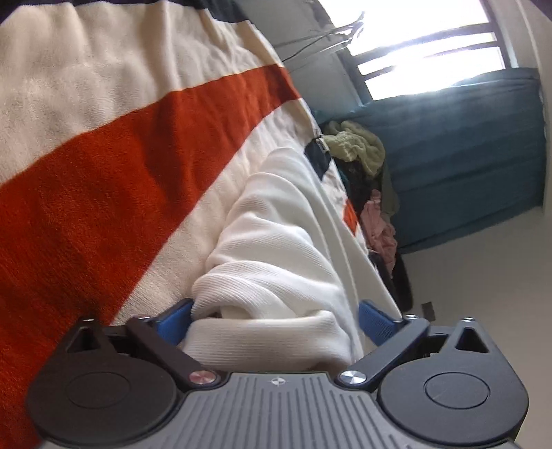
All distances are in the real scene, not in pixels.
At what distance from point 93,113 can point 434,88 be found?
1.80m

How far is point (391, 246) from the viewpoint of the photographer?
1528 millimetres

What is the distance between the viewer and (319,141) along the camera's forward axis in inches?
24.55

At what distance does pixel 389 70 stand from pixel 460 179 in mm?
950

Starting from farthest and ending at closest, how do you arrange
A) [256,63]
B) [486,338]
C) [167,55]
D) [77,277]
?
1. [256,63]
2. [167,55]
3. [77,277]
4. [486,338]

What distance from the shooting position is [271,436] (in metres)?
0.04

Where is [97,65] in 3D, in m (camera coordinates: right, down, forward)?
(-0.128, -0.121, 0.111)

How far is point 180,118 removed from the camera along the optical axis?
18.8 cm

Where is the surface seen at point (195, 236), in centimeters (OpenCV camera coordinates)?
(-6.1, -0.2, 17.9)

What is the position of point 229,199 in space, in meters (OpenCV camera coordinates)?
(-0.047, -0.037, 0.230)

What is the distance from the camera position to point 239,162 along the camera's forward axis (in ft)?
0.87

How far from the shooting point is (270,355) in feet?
0.34

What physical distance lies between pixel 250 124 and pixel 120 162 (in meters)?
0.24

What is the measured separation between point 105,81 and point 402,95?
1.65 m

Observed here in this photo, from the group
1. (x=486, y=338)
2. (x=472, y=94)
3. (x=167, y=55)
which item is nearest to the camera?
(x=486, y=338)

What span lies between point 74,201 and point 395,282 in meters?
2.03

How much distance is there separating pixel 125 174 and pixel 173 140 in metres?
0.06

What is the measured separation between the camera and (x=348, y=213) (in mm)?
694

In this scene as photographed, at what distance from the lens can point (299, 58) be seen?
123.9 cm

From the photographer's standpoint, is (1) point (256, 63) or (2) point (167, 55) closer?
(2) point (167, 55)

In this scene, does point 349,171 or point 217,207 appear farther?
point 349,171

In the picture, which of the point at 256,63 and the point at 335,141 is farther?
the point at 335,141

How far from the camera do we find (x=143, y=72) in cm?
15.1
